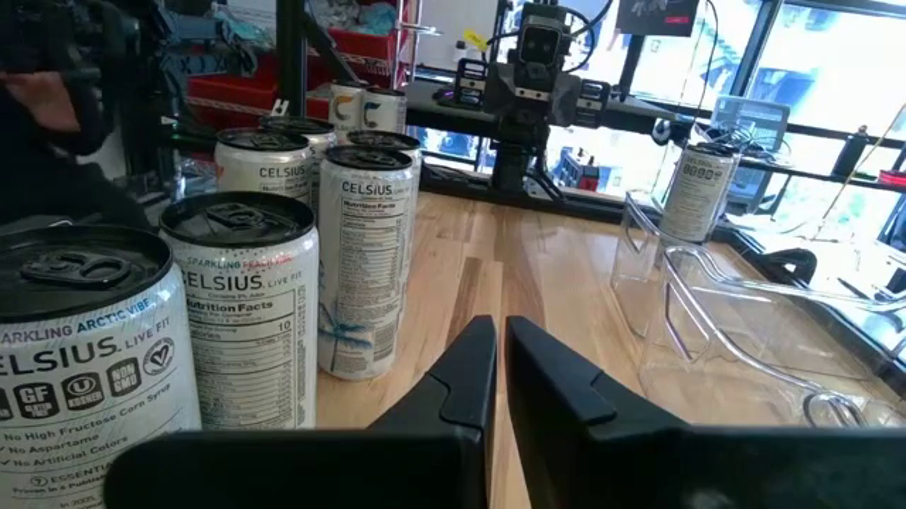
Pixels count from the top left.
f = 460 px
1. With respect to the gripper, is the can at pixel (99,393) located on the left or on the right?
left
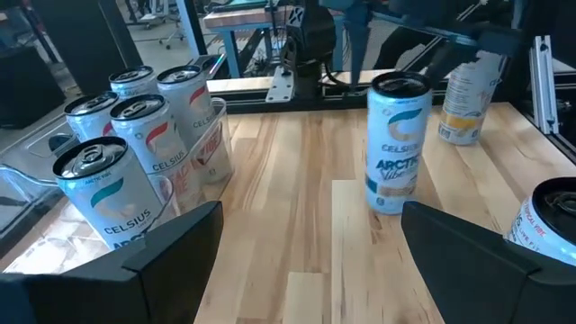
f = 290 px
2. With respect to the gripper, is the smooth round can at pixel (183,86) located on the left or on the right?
left
